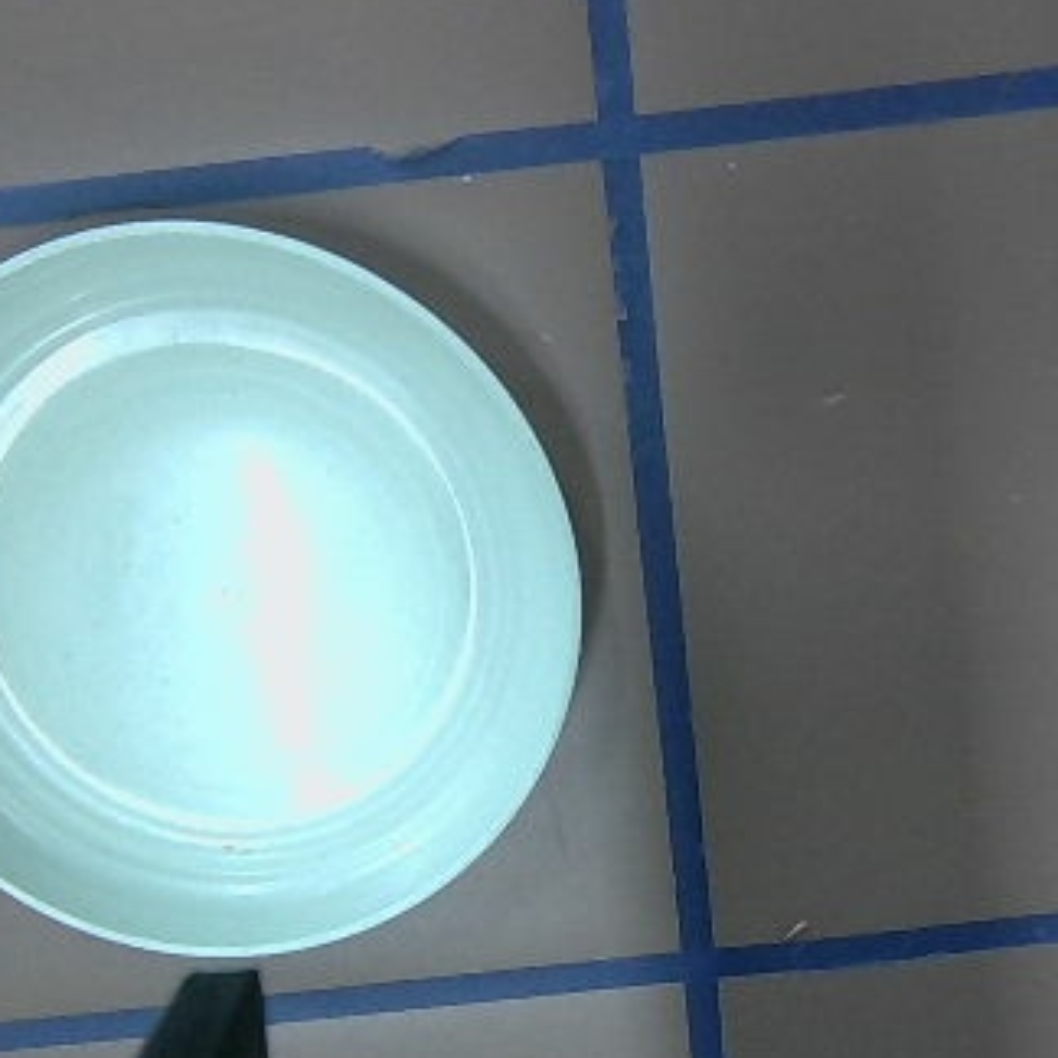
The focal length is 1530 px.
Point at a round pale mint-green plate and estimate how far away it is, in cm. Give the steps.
Position in the image: (200, 566)
Endpoints: (40, 909), (360, 269)
Size in pixels = √((360 − 40)² + (909 − 269)²) = 716 px
Physical size ≈ 19.8 cm
Depth = focal length × physical size ÷ size in pixels = 1530 × 19.8 ÷ 716 = 42.3 cm
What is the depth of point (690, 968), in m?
0.457
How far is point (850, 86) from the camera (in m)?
0.392
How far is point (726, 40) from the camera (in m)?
0.389
